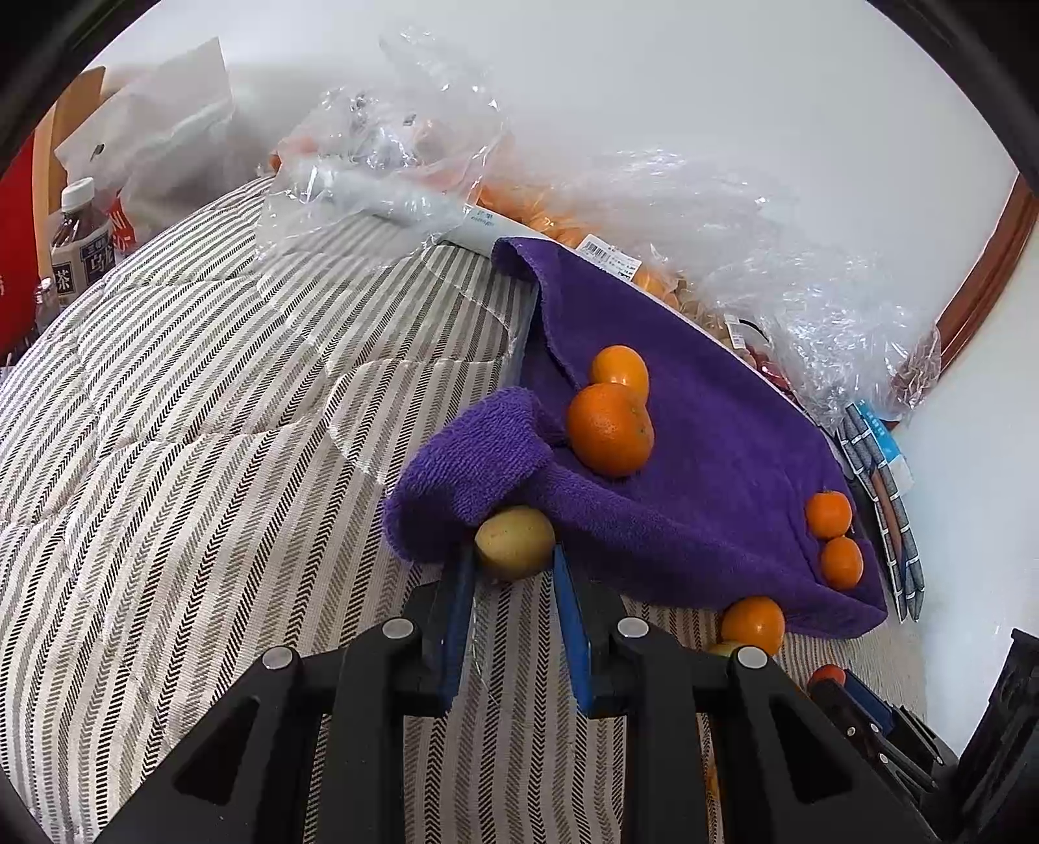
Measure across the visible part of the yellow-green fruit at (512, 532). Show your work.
Physical size ≈ 2.2 cm
Edge pixels: (505, 509), (527, 577)
Size in the image = √((527 − 505)² + (577 − 509)²) = 71 px
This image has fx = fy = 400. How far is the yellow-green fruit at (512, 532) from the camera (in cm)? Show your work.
Distance from the camera = focal length × physical size ÷ size in the image = 400 × 2.2 ÷ 71 = 12.4 cm
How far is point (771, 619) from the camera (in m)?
0.141
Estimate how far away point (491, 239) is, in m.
0.259
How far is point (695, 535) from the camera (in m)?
0.132
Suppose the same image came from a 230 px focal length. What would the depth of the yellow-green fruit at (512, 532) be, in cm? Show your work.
Distance from the camera = focal length × physical size ÷ size in the image = 230 × 2.2 ÷ 71 = 7.1 cm
